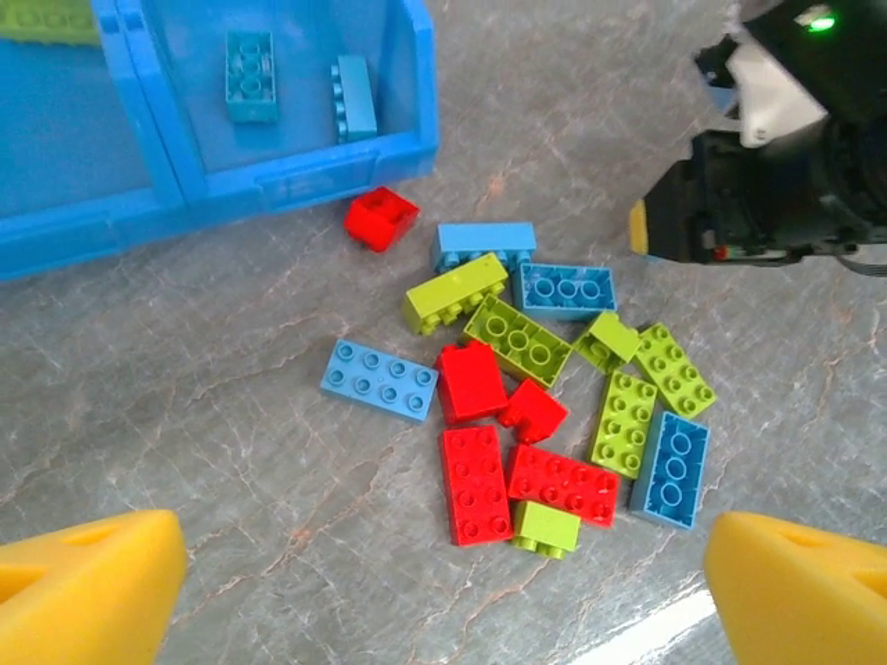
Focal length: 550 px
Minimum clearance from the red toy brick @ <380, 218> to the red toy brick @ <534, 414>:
11.7 cm
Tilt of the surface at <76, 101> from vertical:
89°
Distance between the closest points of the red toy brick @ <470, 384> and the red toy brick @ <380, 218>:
7.5 cm
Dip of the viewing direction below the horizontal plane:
68°
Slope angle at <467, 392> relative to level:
1°
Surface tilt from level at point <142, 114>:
60°
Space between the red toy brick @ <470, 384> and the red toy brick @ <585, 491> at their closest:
2.3 cm
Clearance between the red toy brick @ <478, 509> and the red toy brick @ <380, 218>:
11.9 cm
